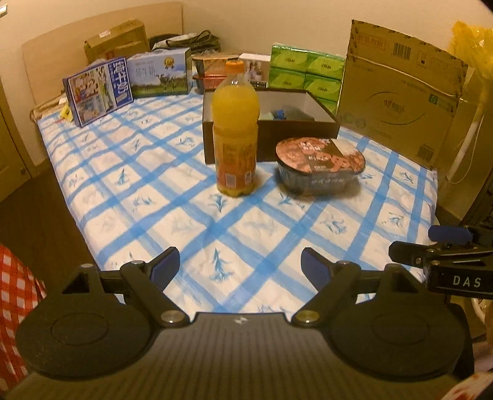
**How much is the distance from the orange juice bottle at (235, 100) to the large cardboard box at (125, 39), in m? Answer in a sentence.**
Taking depth into account, the orange juice bottle at (235, 100) and the large cardboard box at (125, 39) are 1.39 metres apart.

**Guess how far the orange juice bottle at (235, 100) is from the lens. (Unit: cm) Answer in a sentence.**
The depth of the orange juice bottle at (235, 100) is 36 centimetres.

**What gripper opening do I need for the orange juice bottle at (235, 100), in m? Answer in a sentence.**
From the image, the width of the orange juice bottle at (235, 100) is estimated at 0.08 metres.

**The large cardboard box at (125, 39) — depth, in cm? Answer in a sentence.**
The large cardboard box at (125, 39) appears at a camera distance of 113 centimetres.

